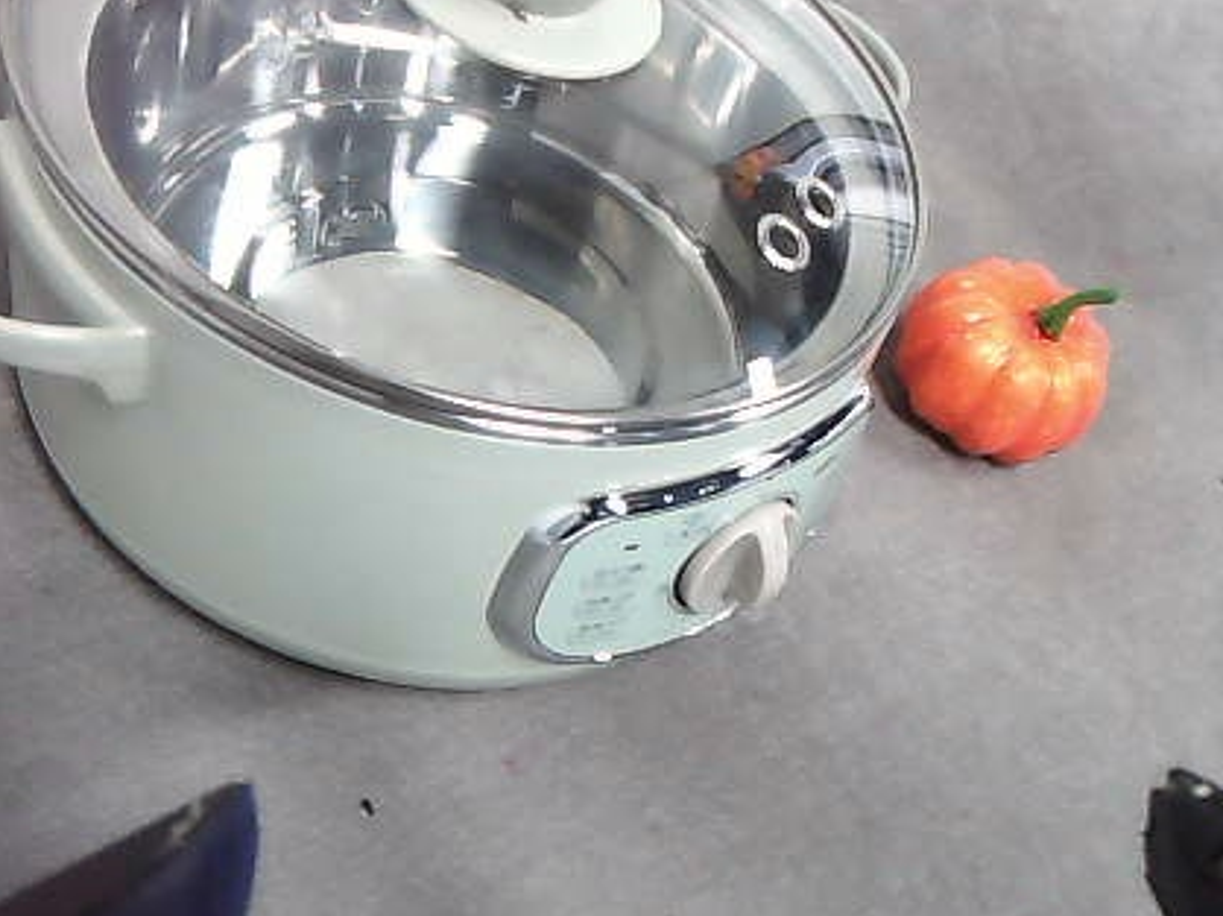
The pumpkin stays where it is. Does the pot near (463, 212) need to move up or down in the image to get there? down
The pumpkin is where the pot near (463, 212) has to end up. Which way does it move, left or right? right
In the image, should the knob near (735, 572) move up or down to reach the pumpkin? up
The knob stays put; if you carried the pot near (463, 212) there, would you move it right or left across the image? right
